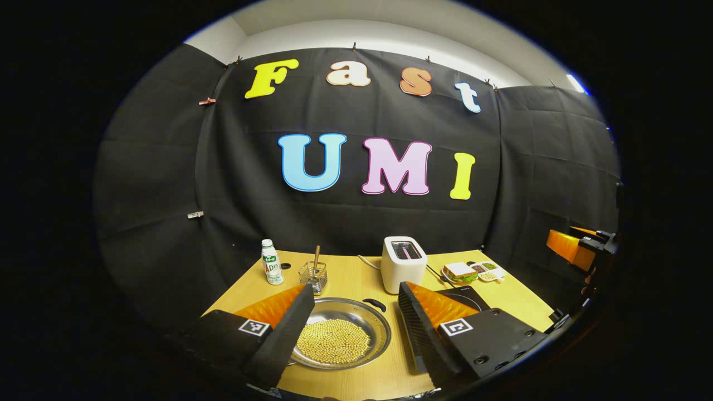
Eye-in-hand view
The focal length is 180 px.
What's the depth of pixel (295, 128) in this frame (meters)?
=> 0.793 meters.
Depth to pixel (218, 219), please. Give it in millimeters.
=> 795 millimeters.
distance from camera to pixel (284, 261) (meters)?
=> 0.747 meters.
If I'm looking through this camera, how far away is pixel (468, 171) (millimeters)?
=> 921 millimeters.
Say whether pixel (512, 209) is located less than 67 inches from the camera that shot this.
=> Yes.
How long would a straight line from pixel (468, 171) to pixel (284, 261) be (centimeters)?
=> 113.4 centimeters.
